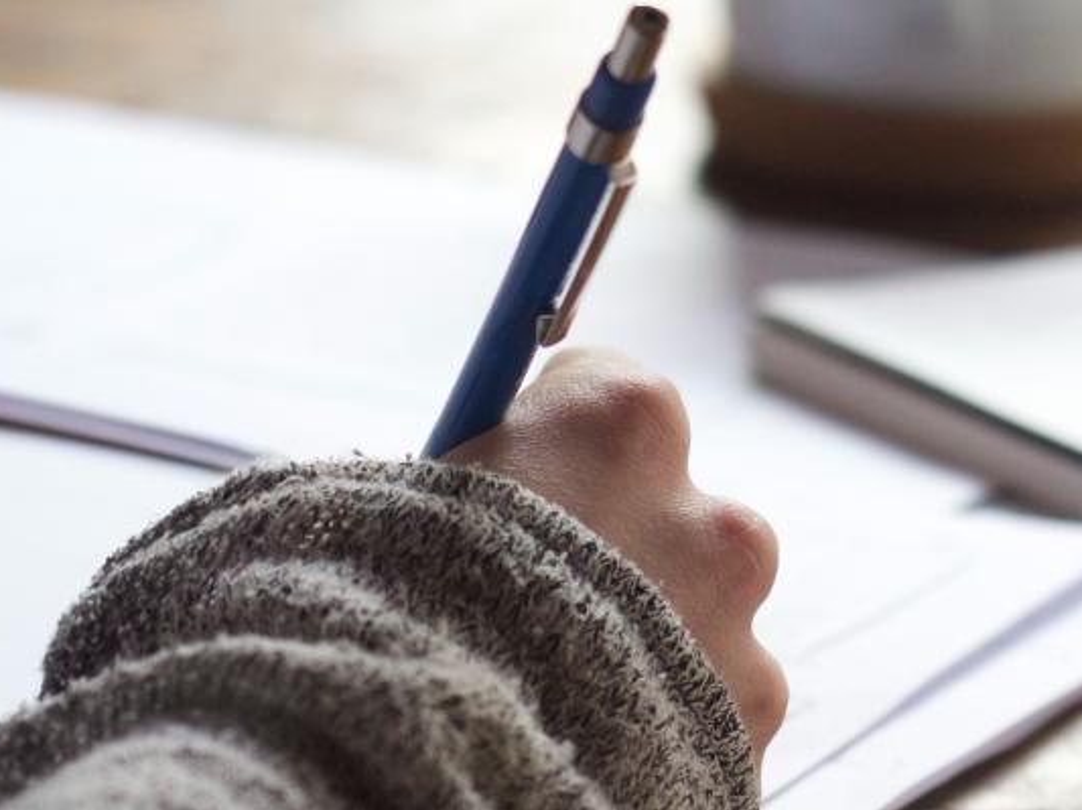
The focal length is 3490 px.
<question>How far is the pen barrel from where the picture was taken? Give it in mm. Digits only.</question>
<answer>643</answer>
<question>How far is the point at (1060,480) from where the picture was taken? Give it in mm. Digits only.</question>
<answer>797</answer>
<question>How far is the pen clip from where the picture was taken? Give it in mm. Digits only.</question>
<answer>644</answer>
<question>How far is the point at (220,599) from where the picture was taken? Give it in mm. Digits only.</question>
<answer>578</answer>
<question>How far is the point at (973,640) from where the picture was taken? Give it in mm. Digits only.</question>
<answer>723</answer>
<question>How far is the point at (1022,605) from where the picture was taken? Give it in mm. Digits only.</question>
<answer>737</answer>
